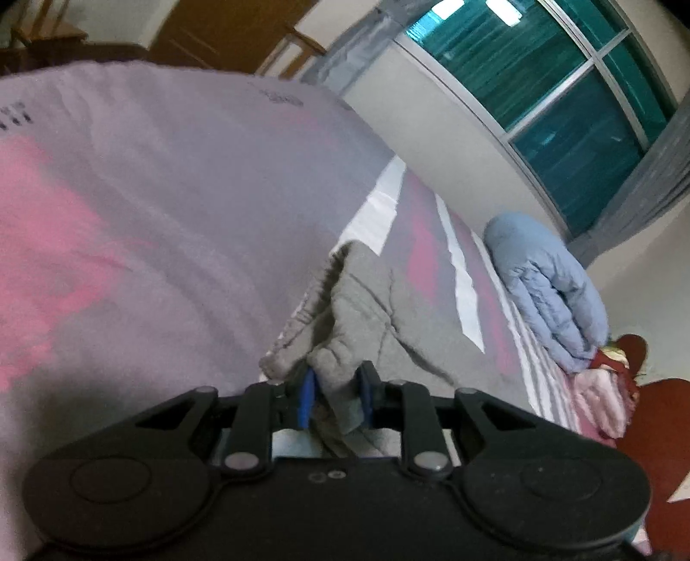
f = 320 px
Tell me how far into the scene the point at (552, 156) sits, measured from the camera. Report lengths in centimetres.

137.1 centimetres.

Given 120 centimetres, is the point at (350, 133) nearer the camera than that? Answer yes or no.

Yes.

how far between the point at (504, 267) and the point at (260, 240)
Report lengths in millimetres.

852 millimetres.

